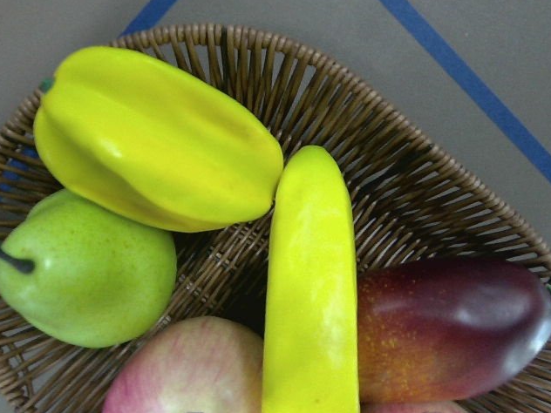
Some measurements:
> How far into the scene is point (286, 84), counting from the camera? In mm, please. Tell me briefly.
Point (286, 84) sits 192 millimetres from the camera.
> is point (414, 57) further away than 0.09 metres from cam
yep
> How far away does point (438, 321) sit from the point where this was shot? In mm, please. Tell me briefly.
The z-distance from the camera to point (438, 321) is 170 millimetres.
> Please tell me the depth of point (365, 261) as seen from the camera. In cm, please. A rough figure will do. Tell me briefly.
From where the picture was taken, point (365, 261) is about 23 centimetres away.
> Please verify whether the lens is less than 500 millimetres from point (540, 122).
yep
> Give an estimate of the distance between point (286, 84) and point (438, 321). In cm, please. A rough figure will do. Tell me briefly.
From point (286, 84) to point (438, 321) it is 13 centimetres.
